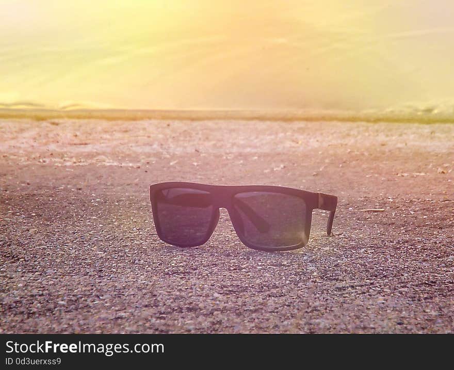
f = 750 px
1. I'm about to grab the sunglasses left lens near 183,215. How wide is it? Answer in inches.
2.1
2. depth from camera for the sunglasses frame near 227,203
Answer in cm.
59.6
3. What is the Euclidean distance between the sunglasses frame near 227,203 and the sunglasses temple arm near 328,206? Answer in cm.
7.9
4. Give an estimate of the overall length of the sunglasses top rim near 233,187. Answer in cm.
14.6
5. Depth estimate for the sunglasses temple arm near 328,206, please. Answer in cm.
58.9
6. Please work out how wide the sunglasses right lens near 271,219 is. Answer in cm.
5.8
